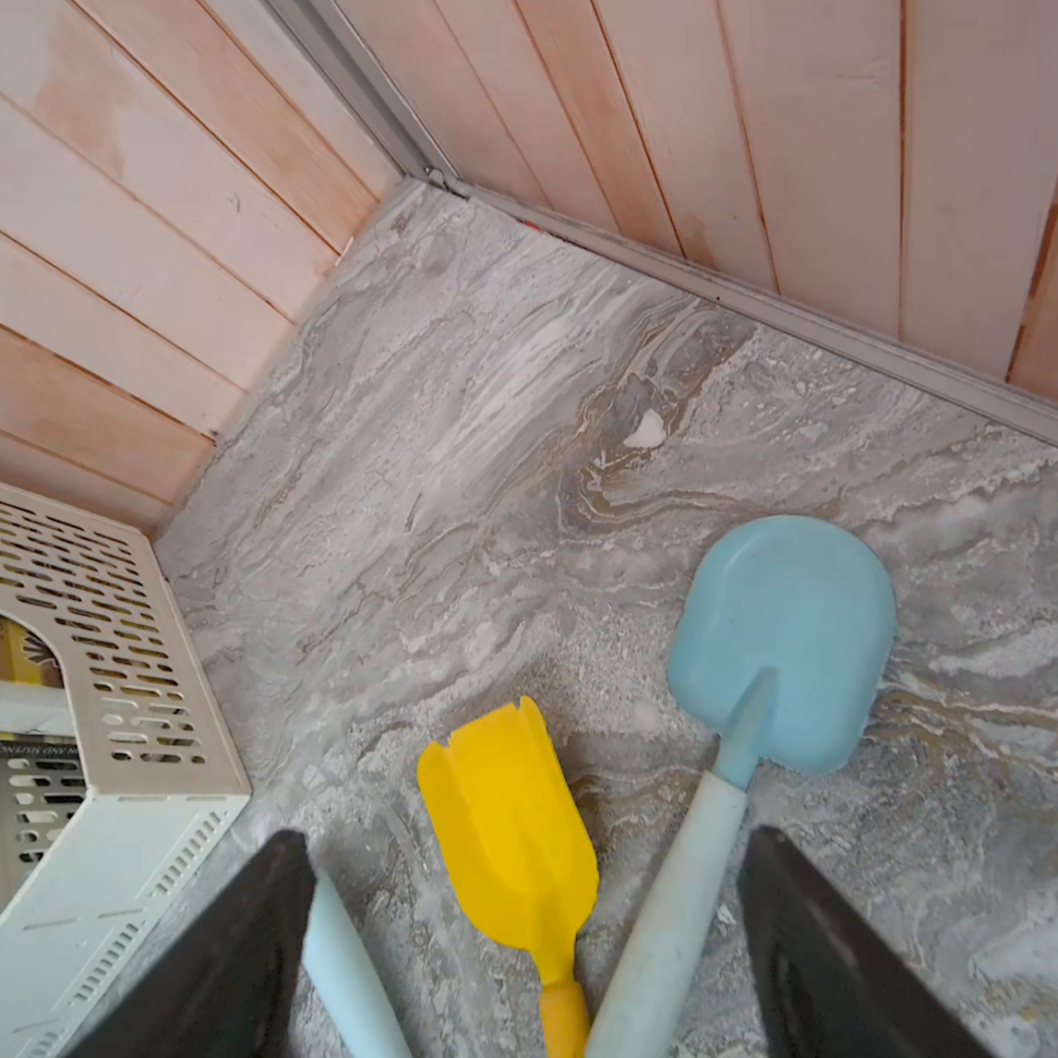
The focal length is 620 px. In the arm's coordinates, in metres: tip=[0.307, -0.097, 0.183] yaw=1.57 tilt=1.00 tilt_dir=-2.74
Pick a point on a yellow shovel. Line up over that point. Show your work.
Yellow shovel: at (513, 837)
Where the gripper would land: (776, 838)
Gap right in the picture ≈ -0.111 m
Gap up in the picture ≈ -0.002 m
Picture right, in the arm's axes = (cos(yaw), sin(yaw)) = (cos(1.57), sin(1.57)) = (0.001, 1.000)
Picture up, in the arm's axes = (-sin(yaw), cos(yaw)) = (-1.000, 0.001)
Move = gap right * picture right + gap up * picture up = -0.111 * (0.001, 1.000) + (-0.002) * (-1.000, 0.001) = (0.002, -0.111) m
Target = tip + move = (0.307, -0.097) + (0.002, -0.111) = (0.309, -0.208) m
Distance to move = sqrt(0.002^2 + (-0.111)^2) = 0.111 m
Lined up before moving (within 0.02 m)? 0.111 >= 0.02, so no
